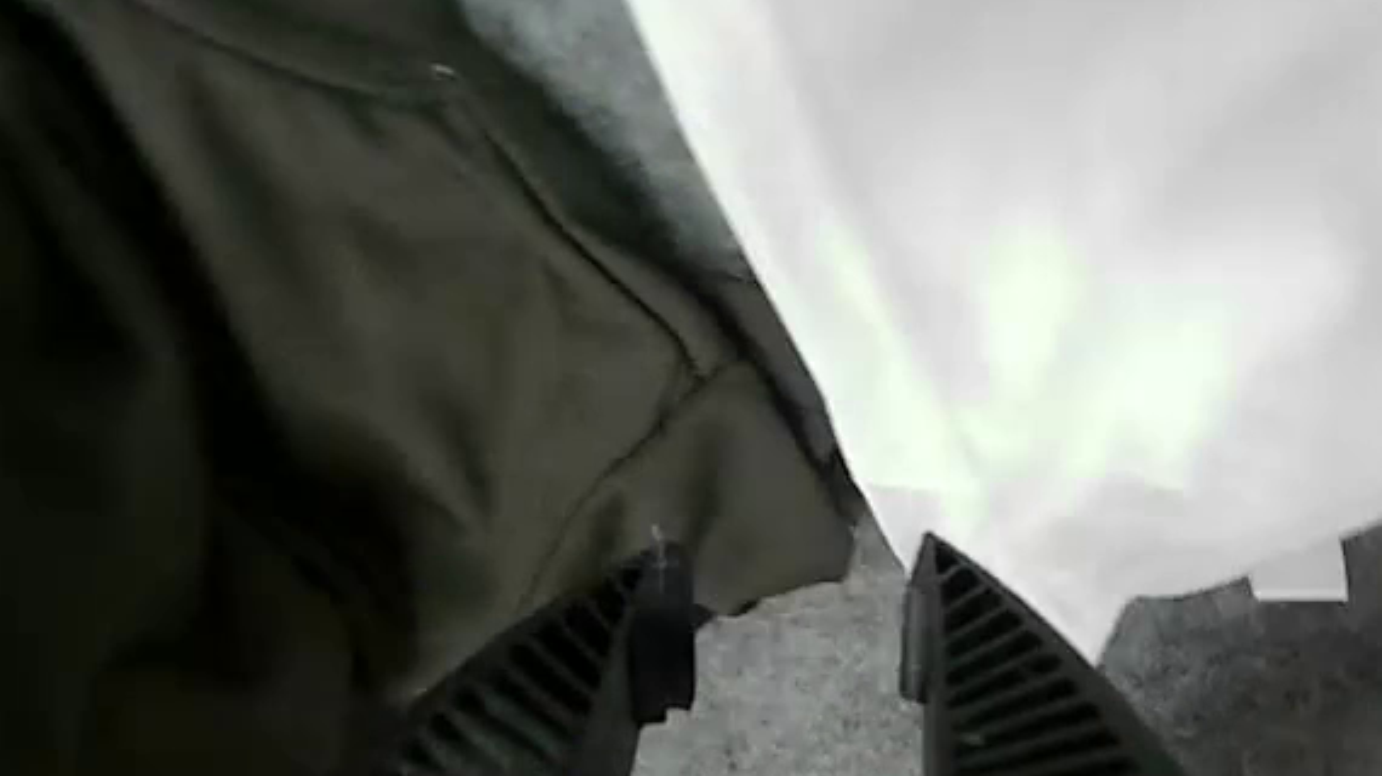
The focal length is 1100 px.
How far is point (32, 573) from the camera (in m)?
0.14
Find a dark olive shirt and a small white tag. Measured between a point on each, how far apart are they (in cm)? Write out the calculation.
Dark olive shirt: pixel (297, 304), depth ≈ 16.2 cm
Small white tag: pixel (1305, 573), depth ≈ 17.9 cm
Offset in the image plane ≈ 16.2 cm
Depth offset = 17.9 - 16.2 = 1.7 cm
Distance = √(offset in the image plane² + depth offset²) = √(16.2² + 1.7²) = 16.3 cm
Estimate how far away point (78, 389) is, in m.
0.15
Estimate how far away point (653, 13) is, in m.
0.16
